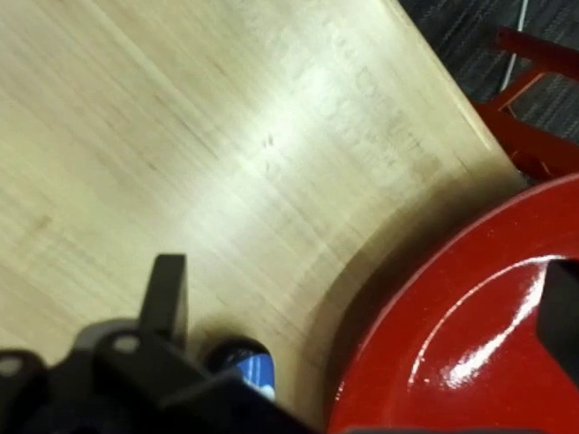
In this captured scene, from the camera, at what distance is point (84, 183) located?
0.243 metres

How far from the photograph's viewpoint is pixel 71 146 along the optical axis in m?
0.236

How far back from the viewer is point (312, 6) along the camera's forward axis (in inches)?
9.68

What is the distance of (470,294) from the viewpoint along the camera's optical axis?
31.2 centimetres

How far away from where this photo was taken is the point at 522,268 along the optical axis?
31.6 cm

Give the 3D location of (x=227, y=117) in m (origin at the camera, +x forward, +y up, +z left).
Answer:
(0.251, 0.039, 0.024)

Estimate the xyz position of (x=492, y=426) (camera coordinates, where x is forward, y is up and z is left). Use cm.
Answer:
(35.0, -11.0, -10.6)

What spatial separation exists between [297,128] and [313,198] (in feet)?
0.104

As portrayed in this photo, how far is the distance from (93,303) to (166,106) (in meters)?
0.087

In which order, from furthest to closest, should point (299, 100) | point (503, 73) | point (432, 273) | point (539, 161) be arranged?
1. point (503, 73)
2. point (539, 161)
3. point (432, 273)
4. point (299, 100)

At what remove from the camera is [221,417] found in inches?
3.46

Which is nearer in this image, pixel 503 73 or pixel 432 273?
pixel 432 273

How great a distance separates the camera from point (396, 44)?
0.261m

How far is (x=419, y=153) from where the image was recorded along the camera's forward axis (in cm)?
28.3

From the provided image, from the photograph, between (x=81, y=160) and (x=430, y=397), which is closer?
(x=81, y=160)

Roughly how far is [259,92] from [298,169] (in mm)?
37

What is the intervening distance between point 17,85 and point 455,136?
18.0 cm

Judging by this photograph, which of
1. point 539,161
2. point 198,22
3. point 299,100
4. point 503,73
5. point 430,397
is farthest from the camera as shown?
point 503,73

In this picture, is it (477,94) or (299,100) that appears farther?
(477,94)

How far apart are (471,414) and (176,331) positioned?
0.259m

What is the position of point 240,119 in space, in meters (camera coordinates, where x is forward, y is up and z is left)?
(0.253, 0.038, 0.019)

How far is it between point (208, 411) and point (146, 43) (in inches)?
6.83

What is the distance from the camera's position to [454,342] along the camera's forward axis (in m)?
0.321
